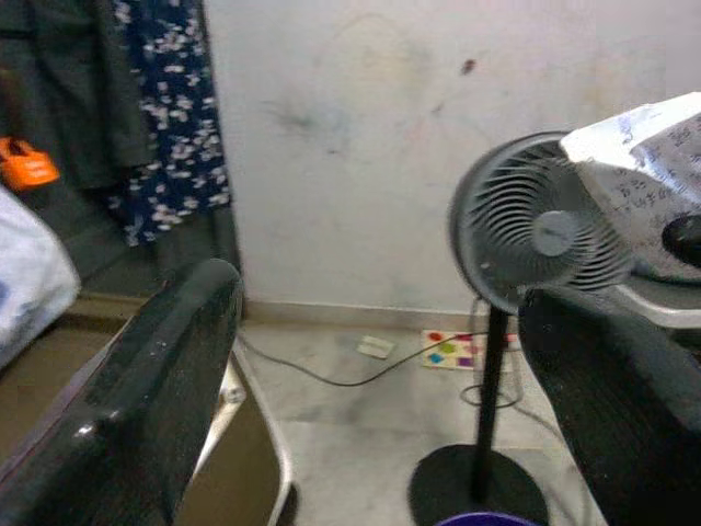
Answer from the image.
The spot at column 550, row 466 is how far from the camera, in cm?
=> 100.8
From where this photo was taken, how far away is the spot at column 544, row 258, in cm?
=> 61.9
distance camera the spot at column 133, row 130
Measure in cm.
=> 80.4
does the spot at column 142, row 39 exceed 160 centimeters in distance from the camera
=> No.
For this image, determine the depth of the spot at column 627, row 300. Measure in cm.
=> 99.3
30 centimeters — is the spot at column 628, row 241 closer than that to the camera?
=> Yes.
